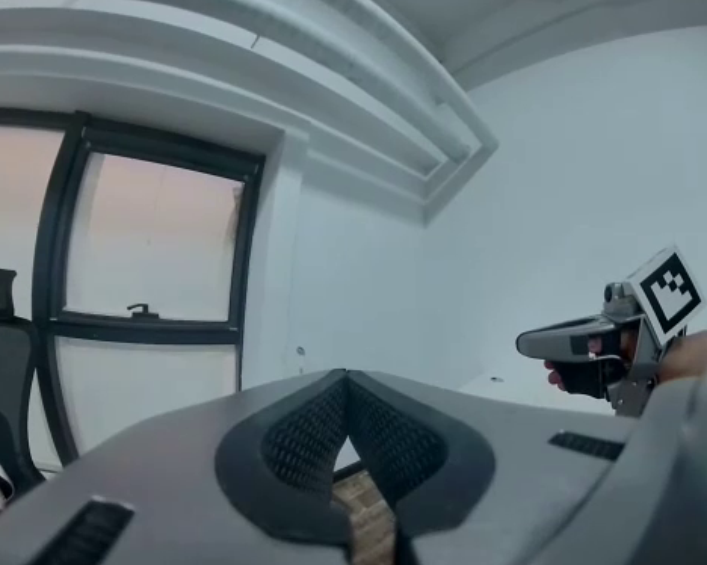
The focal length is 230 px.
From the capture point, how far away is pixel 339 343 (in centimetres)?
109.6

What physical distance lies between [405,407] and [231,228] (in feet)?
3.83

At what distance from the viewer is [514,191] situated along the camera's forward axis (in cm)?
102.2

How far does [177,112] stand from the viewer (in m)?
0.61

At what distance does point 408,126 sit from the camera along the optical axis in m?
1.07

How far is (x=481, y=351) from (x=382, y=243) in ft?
2.63

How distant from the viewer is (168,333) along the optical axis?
83.5cm

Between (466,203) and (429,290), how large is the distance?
0.59 metres

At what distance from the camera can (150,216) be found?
2.553 feet

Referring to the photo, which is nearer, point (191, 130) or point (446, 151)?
point (191, 130)

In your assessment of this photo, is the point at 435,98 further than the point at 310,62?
Yes

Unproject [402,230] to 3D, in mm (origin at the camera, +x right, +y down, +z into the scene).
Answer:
(301, -315, 1351)

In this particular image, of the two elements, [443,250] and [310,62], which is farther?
[443,250]

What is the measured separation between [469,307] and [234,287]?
48.57 inches

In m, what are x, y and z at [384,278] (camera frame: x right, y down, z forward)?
(0.172, -0.020, 1.265)

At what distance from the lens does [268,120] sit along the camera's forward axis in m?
0.75

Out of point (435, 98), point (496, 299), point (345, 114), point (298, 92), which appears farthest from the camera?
point (435, 98)

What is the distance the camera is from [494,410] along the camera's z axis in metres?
0.07

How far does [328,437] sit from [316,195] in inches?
39.72

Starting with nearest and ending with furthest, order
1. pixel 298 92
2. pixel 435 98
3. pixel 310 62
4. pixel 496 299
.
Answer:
pixel 310 62, pixel 298 92, pixel 496 299, pixel 435 98

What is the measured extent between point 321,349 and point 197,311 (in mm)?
611

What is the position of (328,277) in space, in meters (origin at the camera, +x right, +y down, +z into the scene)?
(-0.114, -0.023, 1.040)

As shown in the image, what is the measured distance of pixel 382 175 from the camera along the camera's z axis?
1.23 metres
